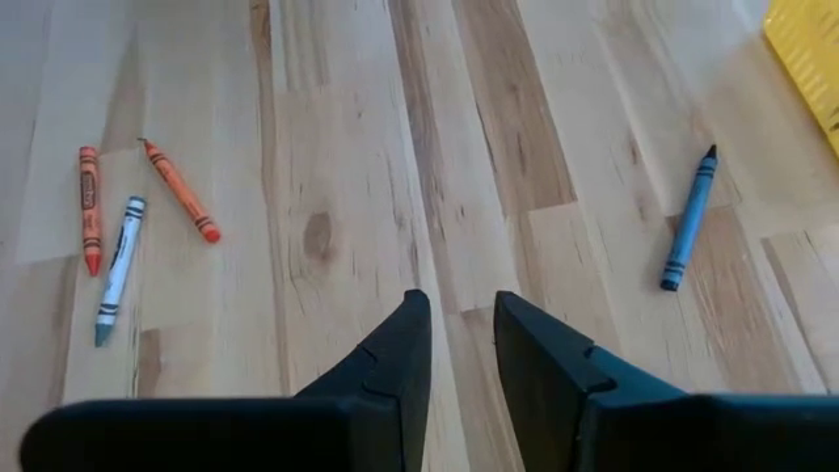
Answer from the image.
Q1. With x counting up from the image's left edge, would assigning the orange crayon at (185, 196)'s x to the blue crayon at (695, 210) by mistake give an x that is too small or too large?
A. too small
B. too large
A1. A.

Q2. Picture this frame reflected across its horizontal center line. On which side of the blue crayon at (695, 210), right or left, does the orange crayon at (185, 196) land?
A. left
B. right
A2. A.

